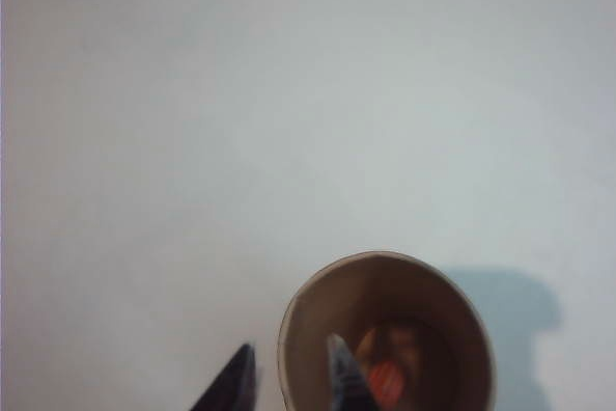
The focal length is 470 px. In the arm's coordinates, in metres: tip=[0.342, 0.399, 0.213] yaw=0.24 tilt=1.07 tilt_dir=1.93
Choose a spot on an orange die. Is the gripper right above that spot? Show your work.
Orange die: at (386, 381)
Going straight down, the gripper lands at: (390, 394)
Error right in the picture ≈ -0.001 m
Error up in the picture ≈ 0.007 m
Picture right, in the arm's axes = (cos(yaw), sin(yaw)) = (cos(0.24), sin(0.24)) = (0.971, 0.238)
Picture up, in the arm's axes = (-sin(yaw), cos(yaw)) = (-0.238, 0.971)
Move = error right × picture right + error up × picture up = -0.001 × (0.971, 0.238) + 0.007 × (-0.238, 0.971) = (-0.003, 0.007) m
Target = tip + move = (0.342, 0.399) + (-0.003, 0.007) = (0.339, 0.406) m
Length of the move = √((-0.003)² + 0.007²) = 0.008 m
Lined up (within 0.02 m)? 0.008 < 0.02, so yes
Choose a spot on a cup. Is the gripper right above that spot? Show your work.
Cup: at (457, 312)
Going straight down, the gripper lands at: (390, 394)
Error right in the picture ≈ 0.035 m
Error up in the picture ≈ 0.023 m
Picture right, in the arm's axes = (cos(yaw), sin(yaw)) = (cos(0.24), sin(0.24)) = (0.971, 0.238)
Picture up, in the arm's axes = (-sin(yaw), cos(yaw)) = (-0.238, 0.971)
Move = error right × picture right + error up × picture up = 0.035 × (0.971, 0.238) + 0.023 × (-0.238, 0.971) = (0.029, 0.031) m
Target = tip + move = (0.342, 0.399) + (0.029, 0.031) = (0.371, 0.430) m
Length of the move = √(0.029² + 0.031²) = 0.042 m
Lined up (within 0.02 m)? 0.042 ≥ 0.02, so no
